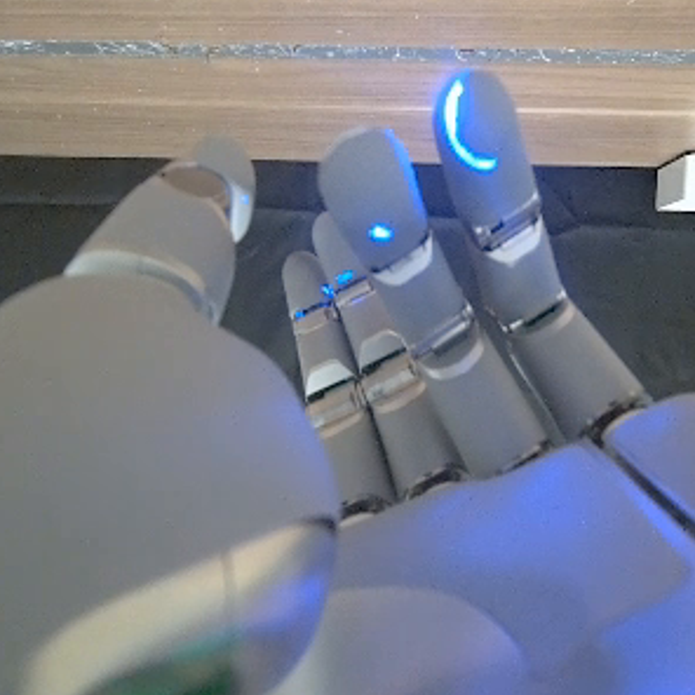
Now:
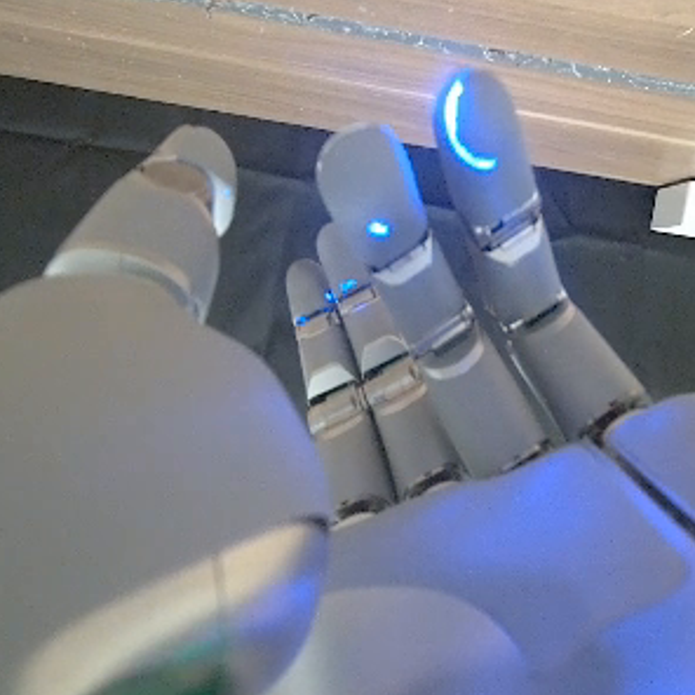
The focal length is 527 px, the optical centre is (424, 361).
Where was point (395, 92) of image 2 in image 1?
[388, 110]
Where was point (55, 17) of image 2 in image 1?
[81, 90]
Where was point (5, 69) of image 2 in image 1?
[46, 149]
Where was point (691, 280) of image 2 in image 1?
out of view
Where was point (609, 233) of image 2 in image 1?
[615, 219]
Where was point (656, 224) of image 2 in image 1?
[660, 203]
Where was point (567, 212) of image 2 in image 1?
[571, 205]
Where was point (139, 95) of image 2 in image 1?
[164, 155]
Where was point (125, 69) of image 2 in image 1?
[146, 130]
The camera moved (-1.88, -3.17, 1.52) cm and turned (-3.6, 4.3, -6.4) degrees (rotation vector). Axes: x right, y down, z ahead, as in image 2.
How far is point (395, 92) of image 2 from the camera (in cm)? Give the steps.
In image 1: (388, 110)
Lens distortion: small, but non-square pixels can throw off triangulation
Depth by eye: about 40.8 cm
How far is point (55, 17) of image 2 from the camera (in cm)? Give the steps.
In image 1: (81, 90)
Lens distortion: small, but non-square pixels can throw off triangulation
Depth by eye: about 35.5 cm
